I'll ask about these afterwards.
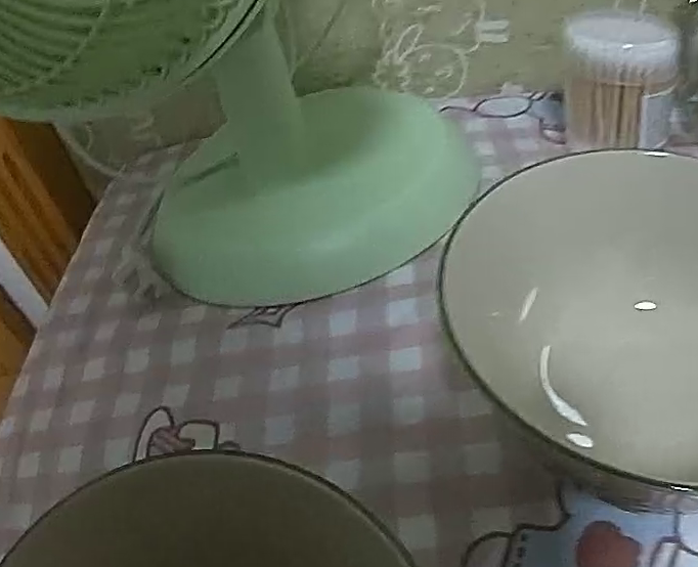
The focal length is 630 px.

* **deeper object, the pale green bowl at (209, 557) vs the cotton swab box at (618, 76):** the cotton swab box
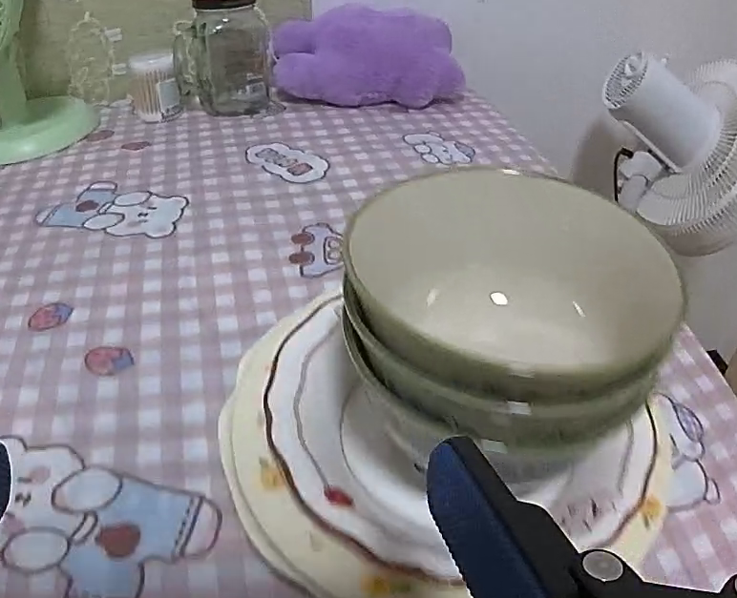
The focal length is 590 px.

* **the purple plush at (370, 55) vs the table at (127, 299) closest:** the table
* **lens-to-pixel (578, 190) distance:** 9.6in
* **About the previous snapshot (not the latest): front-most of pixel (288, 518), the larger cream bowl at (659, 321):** pixel (288, 518)
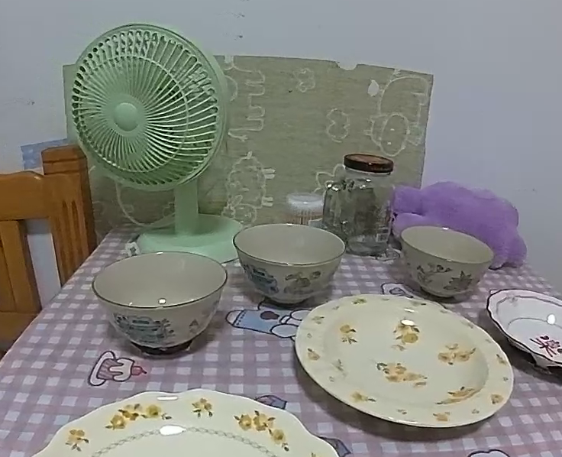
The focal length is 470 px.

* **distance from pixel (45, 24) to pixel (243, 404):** 27.7in
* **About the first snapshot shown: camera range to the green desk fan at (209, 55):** 7.6in
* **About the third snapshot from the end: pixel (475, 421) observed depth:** 8.4in
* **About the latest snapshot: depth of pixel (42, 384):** 14.6in
